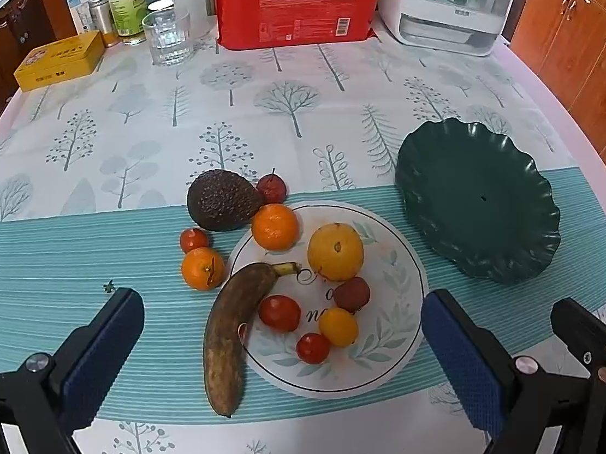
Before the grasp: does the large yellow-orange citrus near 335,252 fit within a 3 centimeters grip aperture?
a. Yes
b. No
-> b.
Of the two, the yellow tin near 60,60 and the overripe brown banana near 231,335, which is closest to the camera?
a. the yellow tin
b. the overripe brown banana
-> b.
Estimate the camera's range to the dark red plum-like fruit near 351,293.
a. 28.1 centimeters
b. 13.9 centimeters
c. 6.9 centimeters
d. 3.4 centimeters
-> a.
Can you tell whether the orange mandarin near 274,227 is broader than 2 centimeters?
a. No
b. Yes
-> b.
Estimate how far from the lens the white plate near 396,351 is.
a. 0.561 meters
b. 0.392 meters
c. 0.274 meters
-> c.
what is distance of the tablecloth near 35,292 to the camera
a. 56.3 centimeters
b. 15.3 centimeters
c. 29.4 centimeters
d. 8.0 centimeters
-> c.
